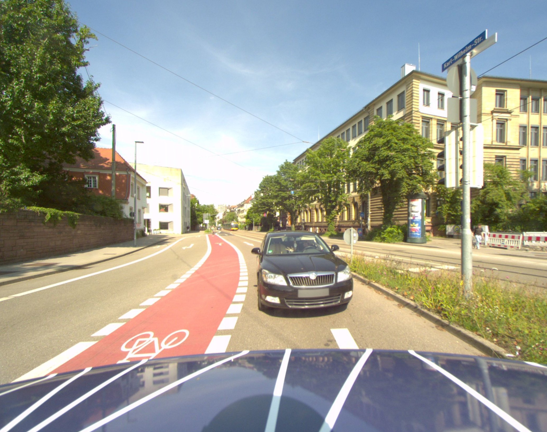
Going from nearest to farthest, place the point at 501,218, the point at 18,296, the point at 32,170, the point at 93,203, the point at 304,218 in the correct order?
the point at 18,296
the point at 32,170
the point at 93,203
the point at 501,218
the point at 304,218

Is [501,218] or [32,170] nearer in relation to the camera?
[32,170]

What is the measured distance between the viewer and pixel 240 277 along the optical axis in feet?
26.3

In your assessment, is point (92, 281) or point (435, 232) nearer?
point (92, 281)

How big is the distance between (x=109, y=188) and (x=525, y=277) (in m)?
34.0

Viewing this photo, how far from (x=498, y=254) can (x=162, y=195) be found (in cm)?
5231

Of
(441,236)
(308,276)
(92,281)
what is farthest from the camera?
(441,236)

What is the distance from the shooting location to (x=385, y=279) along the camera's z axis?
18.6 ft

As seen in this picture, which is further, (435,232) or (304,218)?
(304,218)

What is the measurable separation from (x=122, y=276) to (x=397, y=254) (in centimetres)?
1341

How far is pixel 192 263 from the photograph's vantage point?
1188 centimetres

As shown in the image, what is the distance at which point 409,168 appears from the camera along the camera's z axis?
23.4 meters

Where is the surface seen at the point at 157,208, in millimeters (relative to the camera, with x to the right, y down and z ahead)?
(-23208, -1460, 50185)

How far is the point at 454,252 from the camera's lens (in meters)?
14.9

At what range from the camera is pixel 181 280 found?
7948mm

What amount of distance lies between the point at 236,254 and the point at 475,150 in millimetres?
12599

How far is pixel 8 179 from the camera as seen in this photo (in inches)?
515

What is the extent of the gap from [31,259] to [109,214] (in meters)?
10.1

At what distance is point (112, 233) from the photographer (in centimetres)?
2170

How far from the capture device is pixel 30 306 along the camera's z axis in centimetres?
585

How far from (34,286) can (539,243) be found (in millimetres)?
27931

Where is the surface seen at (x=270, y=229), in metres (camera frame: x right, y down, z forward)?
(-0.49, 3.83, 66.23)

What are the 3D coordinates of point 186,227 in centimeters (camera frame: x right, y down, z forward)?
(-2140, 299, 6096)
